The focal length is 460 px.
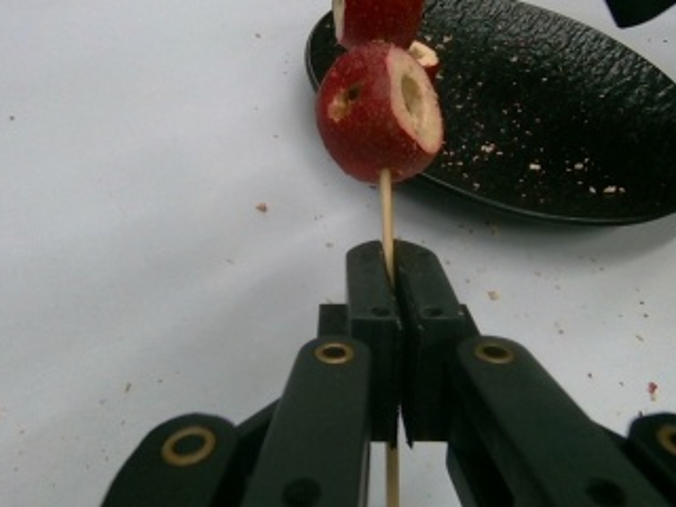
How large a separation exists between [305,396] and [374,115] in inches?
2.07

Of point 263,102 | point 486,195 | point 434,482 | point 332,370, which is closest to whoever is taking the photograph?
point 332,370

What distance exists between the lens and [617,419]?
0.147m

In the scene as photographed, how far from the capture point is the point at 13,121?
20.2 centimetres

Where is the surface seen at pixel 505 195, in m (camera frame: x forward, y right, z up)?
(0.180, 0.066, 0.023)

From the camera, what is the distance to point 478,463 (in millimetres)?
68

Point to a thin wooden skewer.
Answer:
(385, 216)

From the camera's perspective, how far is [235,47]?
0.263m

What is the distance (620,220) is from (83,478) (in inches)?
7.78

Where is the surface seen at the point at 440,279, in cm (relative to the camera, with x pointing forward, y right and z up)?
(8.8, 2.0, -0.5)

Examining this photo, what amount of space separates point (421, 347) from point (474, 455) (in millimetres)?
18

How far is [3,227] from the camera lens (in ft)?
0.543

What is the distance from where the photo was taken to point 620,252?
19.6cm

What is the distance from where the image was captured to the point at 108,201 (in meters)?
0.179

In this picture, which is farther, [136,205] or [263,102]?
[263,102]

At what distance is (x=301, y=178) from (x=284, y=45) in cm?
11.7

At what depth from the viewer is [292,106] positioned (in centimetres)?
23.4

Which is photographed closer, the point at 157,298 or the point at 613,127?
the point at 157,298
